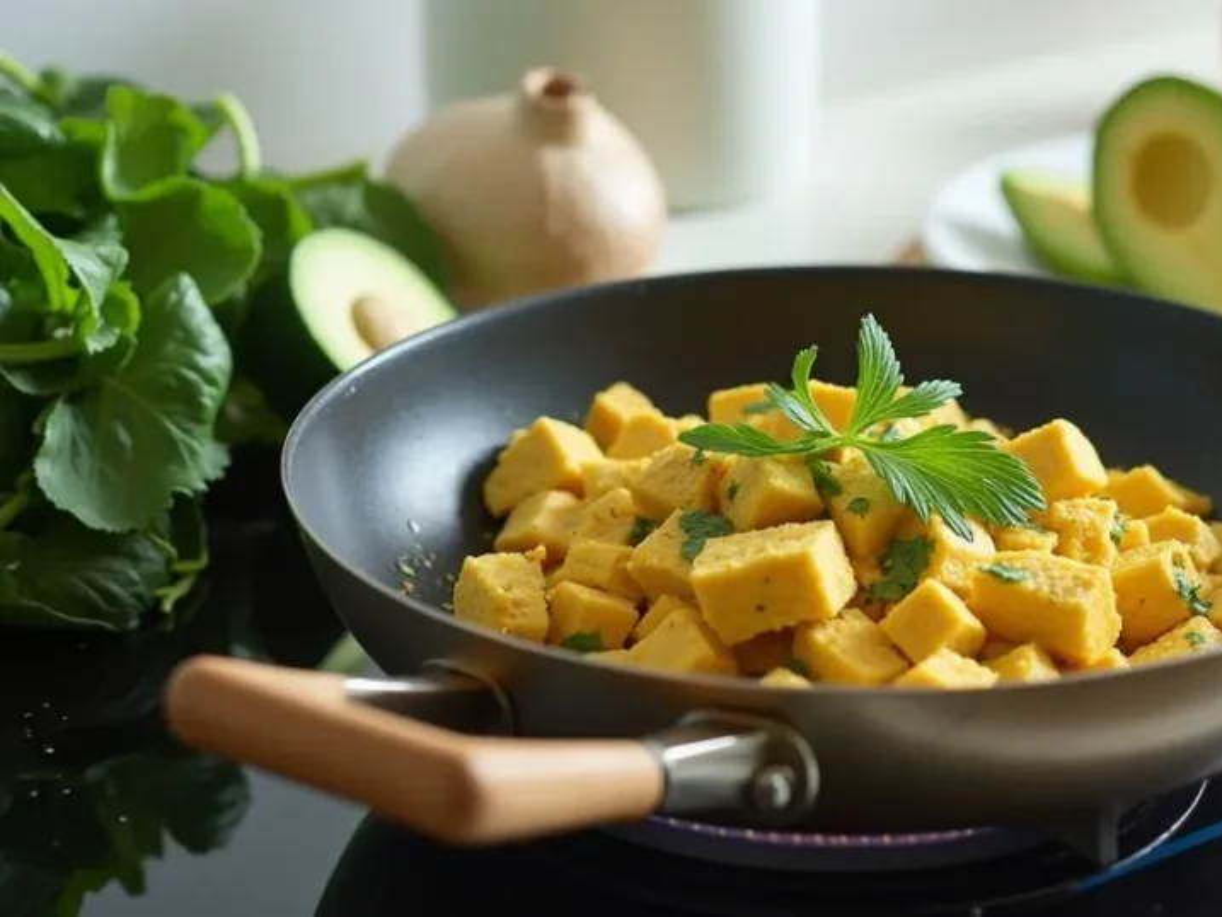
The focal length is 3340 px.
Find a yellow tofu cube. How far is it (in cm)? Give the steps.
Location: (772, 578)
Endpoints: (697, 594), (849, 565)
Apparent span = sqrt((849 - 697)^2 + (594 - 565)^2) = 155 px
Real span: about 3.4 cm
Distance from the camera = focal length * real span / apparent span = 3340 * 3.4 / 155 = 73.3 cm
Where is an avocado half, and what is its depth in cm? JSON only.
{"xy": [1193, 203], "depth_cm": 109.7}
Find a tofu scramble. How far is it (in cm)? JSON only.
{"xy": [853, 541], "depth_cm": 77.6}
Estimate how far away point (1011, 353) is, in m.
0.93
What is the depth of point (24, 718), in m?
0.82
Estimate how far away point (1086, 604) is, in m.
0.74
